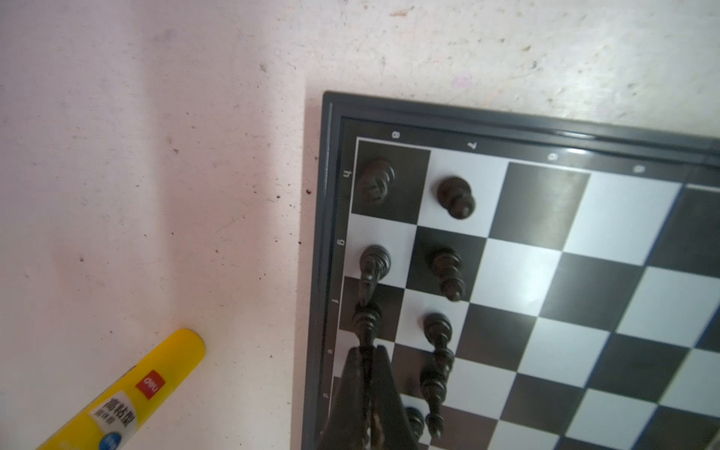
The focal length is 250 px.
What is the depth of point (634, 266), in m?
0.09
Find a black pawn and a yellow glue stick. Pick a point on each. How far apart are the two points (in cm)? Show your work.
Black pawn: at (446, 263), depth ≈ 10.0 cm
Yellow glue stick: at (101, 428), depth ≈ 11.2 cm
Offset across the image ≈ 16.5 cm
Depth offset = 11.2 − 10.0 = 1.2 cm
Straight-line distance = √(offset across the image² + depth offset²) = √(16.5² + 1.2²) = 16.5 cm
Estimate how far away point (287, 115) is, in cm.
11.7
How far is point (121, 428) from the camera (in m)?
0.12
